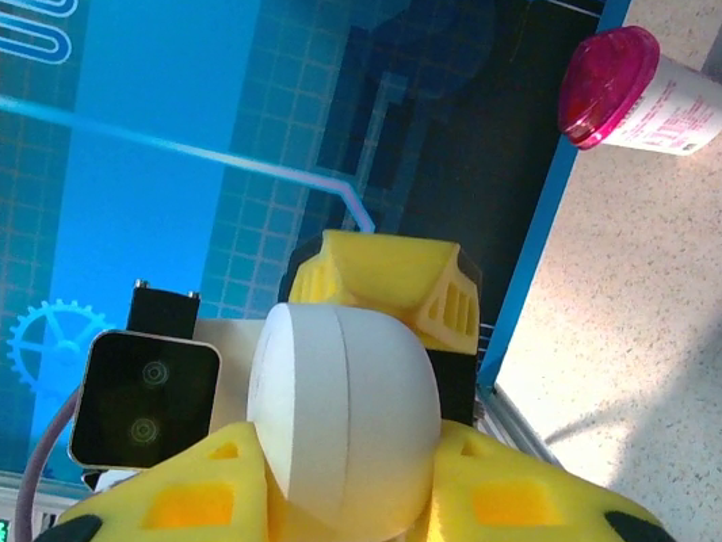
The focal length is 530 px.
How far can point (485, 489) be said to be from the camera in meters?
0.07

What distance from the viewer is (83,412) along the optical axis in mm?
158

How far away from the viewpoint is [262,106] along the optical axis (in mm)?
653

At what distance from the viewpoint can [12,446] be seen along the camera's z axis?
73.8 cm

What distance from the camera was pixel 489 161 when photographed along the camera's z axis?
2.316 ft

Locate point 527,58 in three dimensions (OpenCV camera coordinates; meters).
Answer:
(0.212, -0.271, 0.675)

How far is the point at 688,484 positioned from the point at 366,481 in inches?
16.15

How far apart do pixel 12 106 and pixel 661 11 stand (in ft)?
2.41

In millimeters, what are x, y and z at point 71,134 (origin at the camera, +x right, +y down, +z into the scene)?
(-358, -168, 634)

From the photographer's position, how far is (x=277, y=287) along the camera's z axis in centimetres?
71.7

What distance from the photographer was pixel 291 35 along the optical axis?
636 millimetres

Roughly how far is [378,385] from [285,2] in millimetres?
652

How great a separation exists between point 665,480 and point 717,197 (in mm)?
221

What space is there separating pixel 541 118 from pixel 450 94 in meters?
0.13

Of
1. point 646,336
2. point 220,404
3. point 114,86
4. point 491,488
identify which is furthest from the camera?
point 114,86

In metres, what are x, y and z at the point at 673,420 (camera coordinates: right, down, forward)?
(0.239, 0.114, 0.412)

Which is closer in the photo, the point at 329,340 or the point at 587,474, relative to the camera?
the point at 329,340

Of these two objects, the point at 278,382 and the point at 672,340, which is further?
the point at 672,340

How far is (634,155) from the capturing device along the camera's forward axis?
0.53 m

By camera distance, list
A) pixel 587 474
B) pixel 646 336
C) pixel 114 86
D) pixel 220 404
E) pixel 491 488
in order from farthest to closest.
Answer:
1. pixel 114 86
2. pixel 587 474
3. pixel 646 336
4. pixel 220 404
5. pixel 491 488

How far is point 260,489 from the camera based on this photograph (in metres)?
0.07

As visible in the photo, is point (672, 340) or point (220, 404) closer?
point (220, 404)
